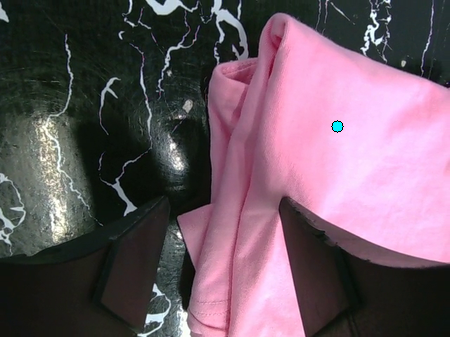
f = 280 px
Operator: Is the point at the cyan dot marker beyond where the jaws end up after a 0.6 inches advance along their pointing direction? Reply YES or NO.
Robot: YES
